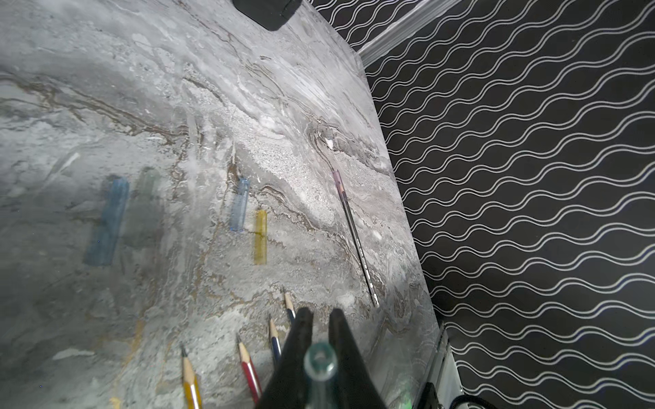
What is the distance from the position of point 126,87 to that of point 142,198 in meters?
0.076

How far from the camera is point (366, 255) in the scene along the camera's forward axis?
0.360m

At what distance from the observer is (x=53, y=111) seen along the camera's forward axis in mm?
127

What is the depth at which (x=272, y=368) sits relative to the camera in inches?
7.29

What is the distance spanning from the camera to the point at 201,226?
0.173 metres

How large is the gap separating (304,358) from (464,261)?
592 mm

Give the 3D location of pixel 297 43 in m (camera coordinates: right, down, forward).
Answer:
(-0.040, -0.235, 0.382)

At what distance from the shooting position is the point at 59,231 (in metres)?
0.116

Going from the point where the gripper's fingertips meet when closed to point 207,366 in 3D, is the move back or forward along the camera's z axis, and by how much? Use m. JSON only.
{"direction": "forward", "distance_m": 0.055}

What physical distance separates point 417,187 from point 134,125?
1.954 ft

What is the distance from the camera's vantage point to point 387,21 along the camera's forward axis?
62.0cm

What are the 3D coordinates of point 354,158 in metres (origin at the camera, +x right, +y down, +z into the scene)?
(0.060, -0.062, 0.428)

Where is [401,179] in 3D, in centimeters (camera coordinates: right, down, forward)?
(22.2, -3.8, 64.0)

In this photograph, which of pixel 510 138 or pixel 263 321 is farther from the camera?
pixel 510 138

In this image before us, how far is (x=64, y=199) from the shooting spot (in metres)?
0.121

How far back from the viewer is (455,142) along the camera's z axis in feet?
1.840

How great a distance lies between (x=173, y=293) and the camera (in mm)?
147

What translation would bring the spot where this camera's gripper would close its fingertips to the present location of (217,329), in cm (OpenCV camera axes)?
(-7.4, 3.9, 6.6)

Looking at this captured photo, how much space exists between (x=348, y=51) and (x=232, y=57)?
0.424 metres

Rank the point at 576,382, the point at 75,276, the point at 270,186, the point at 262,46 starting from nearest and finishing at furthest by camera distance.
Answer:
the point at 75,276 → the point at 270,186 → the point at 262,46 → the point at 576,382

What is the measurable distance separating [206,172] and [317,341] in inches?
7.30

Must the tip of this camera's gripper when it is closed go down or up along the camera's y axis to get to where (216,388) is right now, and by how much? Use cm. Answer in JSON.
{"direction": "down", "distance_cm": 7.0}

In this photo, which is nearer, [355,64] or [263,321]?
[263,321]

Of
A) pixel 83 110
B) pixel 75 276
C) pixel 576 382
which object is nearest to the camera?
pixel 75 276

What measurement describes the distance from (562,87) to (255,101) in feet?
1.930

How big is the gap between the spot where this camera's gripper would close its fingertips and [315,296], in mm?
160
